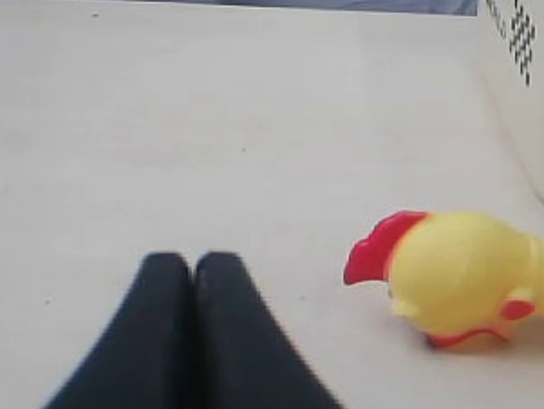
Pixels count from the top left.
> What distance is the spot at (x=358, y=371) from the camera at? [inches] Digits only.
15.3
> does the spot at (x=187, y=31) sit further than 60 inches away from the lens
No.
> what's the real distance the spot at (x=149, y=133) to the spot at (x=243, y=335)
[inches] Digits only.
17.5
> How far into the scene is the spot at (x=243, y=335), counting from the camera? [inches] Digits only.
3.8
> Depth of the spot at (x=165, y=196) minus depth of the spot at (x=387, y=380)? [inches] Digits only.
3.8
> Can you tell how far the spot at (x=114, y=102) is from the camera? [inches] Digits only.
22.1
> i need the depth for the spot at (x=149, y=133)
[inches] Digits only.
20.9
